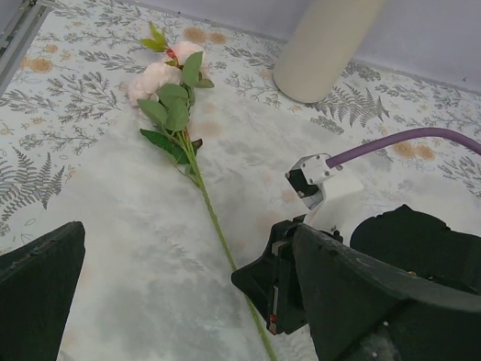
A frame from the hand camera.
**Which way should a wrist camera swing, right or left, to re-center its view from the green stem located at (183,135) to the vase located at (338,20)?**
right

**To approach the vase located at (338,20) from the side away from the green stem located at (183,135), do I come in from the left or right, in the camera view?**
right

